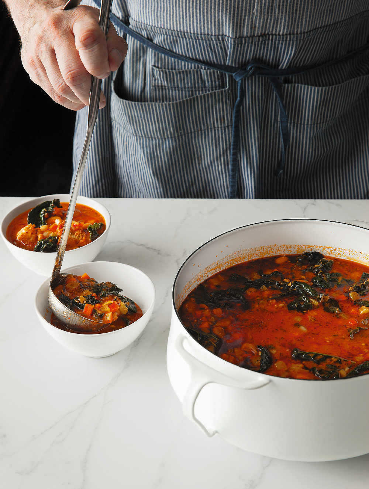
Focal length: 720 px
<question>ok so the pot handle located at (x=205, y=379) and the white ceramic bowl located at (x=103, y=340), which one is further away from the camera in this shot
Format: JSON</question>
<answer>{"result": "white ceramic bowl"}</answer>
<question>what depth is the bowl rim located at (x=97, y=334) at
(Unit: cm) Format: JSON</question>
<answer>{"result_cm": 75.6}</answer>
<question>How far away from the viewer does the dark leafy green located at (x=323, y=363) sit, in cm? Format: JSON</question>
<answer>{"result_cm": 70.5}</answer>
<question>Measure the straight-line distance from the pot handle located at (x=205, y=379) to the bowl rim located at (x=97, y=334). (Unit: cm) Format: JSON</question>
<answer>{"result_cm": 16.8}</answer>
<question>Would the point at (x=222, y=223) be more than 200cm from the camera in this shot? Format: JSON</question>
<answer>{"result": false}</answer>
